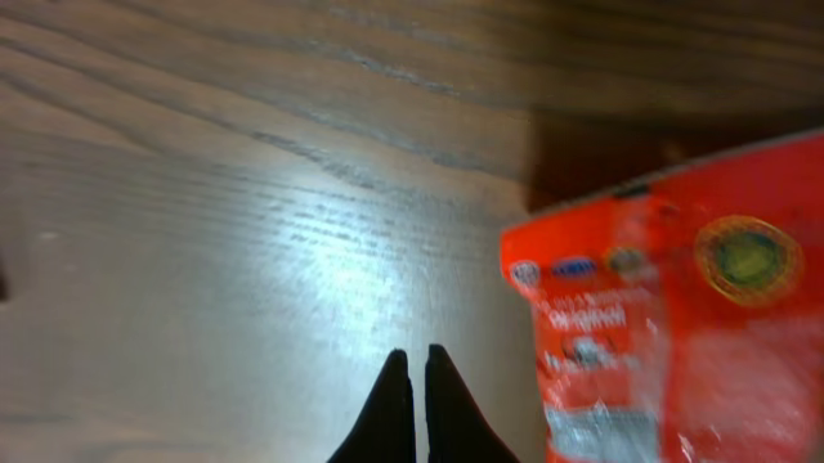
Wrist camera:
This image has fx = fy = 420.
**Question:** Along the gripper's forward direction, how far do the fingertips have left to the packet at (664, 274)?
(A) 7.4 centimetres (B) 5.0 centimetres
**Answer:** (B) 5.0 centimetres

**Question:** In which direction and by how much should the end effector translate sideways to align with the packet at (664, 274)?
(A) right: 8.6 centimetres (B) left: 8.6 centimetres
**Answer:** (A) right: 8.6 centimetres

